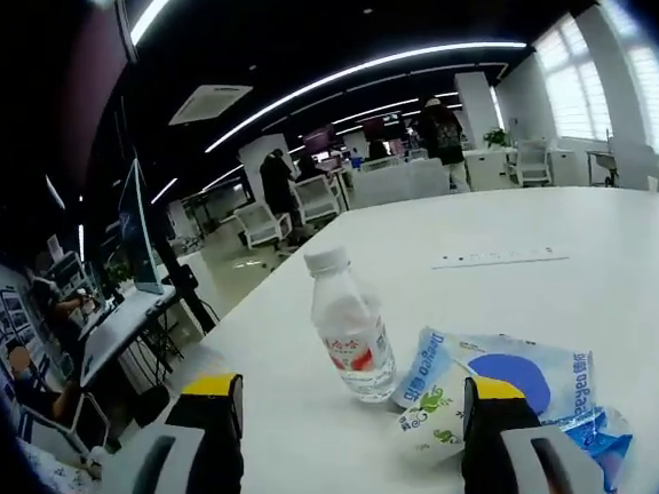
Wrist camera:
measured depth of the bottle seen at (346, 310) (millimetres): 186
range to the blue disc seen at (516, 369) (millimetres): 193
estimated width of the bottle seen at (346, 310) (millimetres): 52
